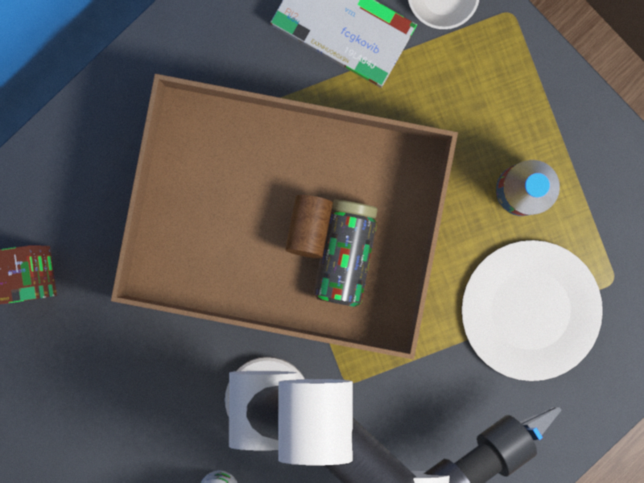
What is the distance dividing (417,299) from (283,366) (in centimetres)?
20.1

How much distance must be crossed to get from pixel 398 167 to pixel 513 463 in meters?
0.46

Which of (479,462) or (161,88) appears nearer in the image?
(479,462)

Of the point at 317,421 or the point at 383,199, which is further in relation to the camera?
the point at 383,199

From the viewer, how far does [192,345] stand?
267.5cm

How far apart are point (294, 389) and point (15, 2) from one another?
58.6 centimetres

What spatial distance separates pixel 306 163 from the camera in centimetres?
267.2

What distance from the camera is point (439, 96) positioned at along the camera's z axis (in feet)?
8.78

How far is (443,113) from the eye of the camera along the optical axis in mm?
2675

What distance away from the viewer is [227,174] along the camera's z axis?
2.67m

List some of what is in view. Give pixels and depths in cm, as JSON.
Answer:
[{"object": "cylinder", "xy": [308, 226], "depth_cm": 259.3}, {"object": "bottle", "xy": [527, 188], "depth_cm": 246.3}]

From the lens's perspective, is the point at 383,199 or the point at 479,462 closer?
the point at 479,462

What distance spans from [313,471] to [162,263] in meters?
0.35

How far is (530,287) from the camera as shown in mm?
2670

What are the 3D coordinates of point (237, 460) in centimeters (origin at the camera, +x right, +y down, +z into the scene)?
(-11.5, 29.7, 267.4)

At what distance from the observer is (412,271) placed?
2.67 metres

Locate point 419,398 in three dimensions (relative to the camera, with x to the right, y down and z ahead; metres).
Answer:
(0.133, 0.214, 2.675)

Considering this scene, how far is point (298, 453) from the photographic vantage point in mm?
2279
